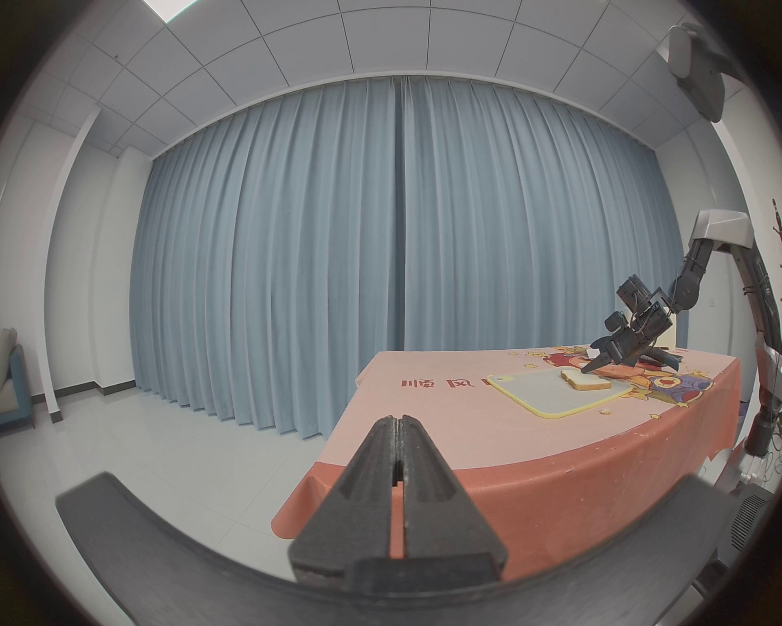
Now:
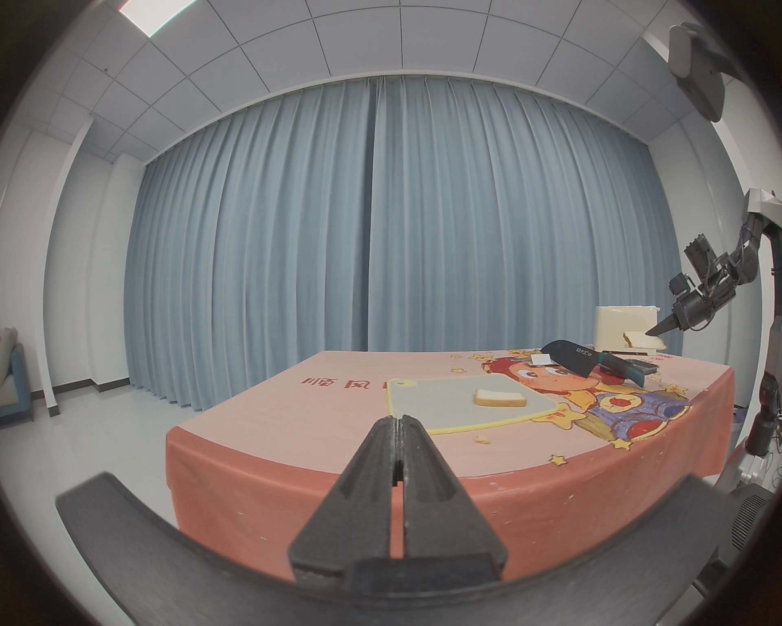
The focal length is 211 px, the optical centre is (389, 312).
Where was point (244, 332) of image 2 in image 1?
[268, 333]
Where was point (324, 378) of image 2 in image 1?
[420, 380]
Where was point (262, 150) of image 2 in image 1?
[284, 146]
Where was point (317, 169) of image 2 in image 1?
[345, 167]
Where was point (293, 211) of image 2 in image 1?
[320, 209]
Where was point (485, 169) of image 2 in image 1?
[511, 174]
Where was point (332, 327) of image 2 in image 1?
[366, 328]
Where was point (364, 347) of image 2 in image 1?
[398, 348]
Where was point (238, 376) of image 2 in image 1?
[261, 378]
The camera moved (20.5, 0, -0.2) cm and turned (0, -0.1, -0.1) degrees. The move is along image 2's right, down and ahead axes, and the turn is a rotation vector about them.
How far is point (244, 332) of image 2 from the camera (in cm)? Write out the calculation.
In image 1: (268, 333)
Lens distortion: too large to triangulate
Estimated depth ≈ 128.2 cm
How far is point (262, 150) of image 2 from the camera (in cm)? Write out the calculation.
In image 1: (284, 146)
Lens distortion: too large to triangulate
Estimated depth ≈ 126.0 cm
